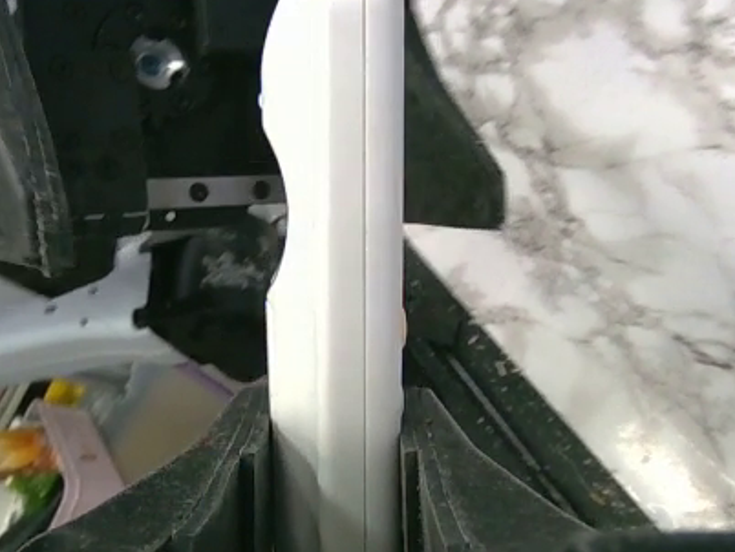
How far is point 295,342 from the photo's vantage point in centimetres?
11.4

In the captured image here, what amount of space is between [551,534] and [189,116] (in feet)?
0.588

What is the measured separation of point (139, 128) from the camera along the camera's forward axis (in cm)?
20.0

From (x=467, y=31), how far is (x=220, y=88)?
32.9 cm

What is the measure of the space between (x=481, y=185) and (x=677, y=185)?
0.223 m

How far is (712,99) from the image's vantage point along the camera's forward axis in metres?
0.349

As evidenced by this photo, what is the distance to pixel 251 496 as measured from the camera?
0.321 ft

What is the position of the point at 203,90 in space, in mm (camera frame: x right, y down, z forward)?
(-49, -56, 219)

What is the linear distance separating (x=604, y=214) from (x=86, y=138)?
0.881ft

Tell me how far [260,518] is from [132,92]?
0.136m

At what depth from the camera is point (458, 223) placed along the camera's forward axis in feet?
0.570

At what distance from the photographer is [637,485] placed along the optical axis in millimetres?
314

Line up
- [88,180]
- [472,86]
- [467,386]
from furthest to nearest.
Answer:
[472,86] > [467,386] > [88,180]

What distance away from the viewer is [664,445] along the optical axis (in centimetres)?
31.1

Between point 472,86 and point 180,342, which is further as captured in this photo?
point 472,86

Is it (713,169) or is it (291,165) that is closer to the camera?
(291,165)

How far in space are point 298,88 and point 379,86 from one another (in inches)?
0.47

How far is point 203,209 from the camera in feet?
0.717

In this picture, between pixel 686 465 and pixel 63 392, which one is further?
pixel 63 392

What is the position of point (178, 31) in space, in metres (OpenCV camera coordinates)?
(-0.055, -0.071, 0.212)

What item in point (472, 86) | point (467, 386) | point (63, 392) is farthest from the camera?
point (63, 392)

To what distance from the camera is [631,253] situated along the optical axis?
1.164 ft

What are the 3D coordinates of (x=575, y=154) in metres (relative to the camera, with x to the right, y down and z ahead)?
(0.115, -0.067, 0.401)
